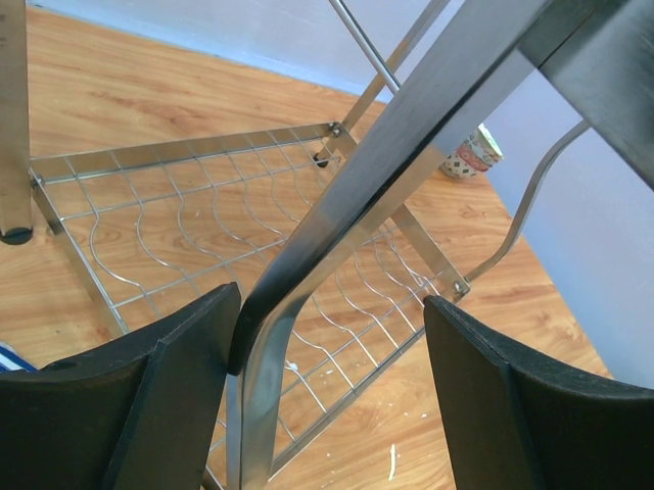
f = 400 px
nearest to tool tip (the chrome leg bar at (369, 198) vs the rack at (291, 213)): The chrome leg bar.
